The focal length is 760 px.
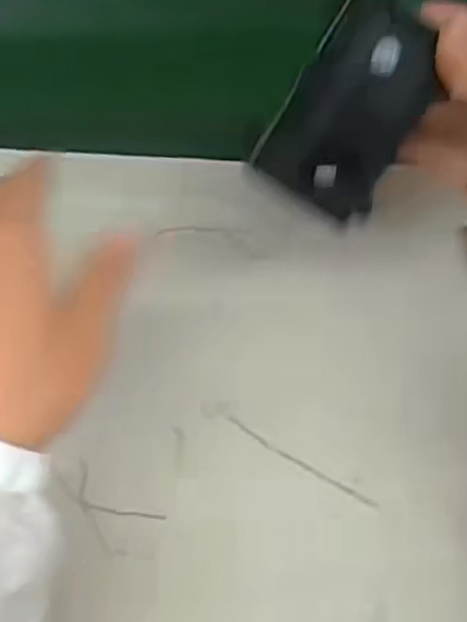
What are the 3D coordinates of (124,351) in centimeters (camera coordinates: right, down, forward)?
(-6.6, 2.5, 45.9)

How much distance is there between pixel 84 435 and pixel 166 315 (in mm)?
89

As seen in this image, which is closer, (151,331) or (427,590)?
(427,590)

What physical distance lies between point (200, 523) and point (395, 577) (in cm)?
11.3

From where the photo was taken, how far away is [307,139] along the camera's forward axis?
0.389 m

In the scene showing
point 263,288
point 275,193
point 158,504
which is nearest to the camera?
point 275,193

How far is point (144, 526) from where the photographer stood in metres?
0.425

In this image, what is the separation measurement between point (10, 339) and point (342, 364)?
23.0cm

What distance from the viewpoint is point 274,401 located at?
1.490 ft

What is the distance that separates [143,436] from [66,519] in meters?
0.065

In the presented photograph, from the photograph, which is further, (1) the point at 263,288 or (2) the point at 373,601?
(1) the point at 263,288

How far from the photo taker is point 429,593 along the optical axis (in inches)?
16.28

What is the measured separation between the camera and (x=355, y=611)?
0.407 metres

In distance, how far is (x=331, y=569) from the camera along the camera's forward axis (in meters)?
0.416

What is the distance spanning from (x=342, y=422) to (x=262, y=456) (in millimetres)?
51

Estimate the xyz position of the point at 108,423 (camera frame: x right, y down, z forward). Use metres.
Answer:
(-0.074, 0.067, 0.443)

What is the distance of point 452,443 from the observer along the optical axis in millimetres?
447

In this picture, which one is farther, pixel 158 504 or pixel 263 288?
pixel 263 288

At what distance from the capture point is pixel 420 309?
0.453 m

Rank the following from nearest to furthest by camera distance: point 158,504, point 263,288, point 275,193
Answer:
point 275,193 < point 158,504 < point 263,288

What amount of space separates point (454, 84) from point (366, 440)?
0.654 feet

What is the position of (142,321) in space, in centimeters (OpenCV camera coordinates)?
(-5.6, 0.7, 46.6)

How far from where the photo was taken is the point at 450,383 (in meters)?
0.456
